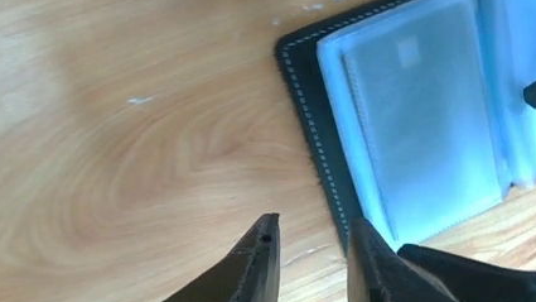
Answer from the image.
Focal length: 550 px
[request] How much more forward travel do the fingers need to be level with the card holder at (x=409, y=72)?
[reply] 7.4 cm
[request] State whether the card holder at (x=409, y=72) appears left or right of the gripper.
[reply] Right
